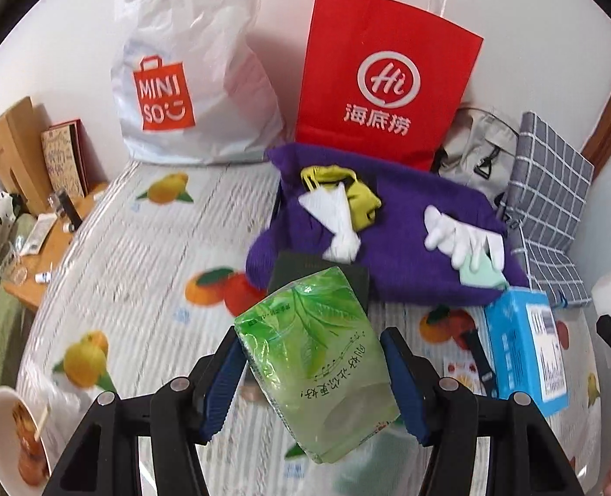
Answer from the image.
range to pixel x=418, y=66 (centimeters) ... 26.9
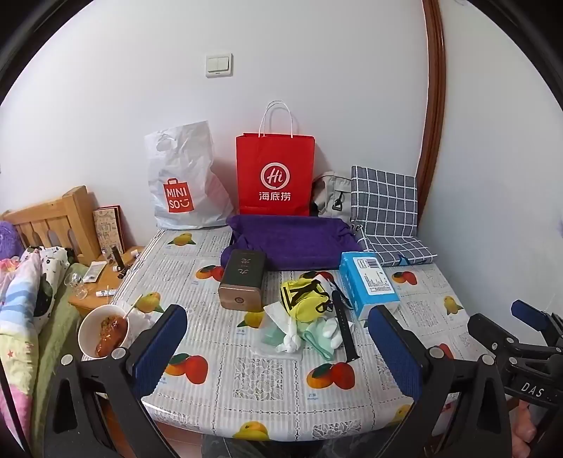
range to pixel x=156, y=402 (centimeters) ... 23.2
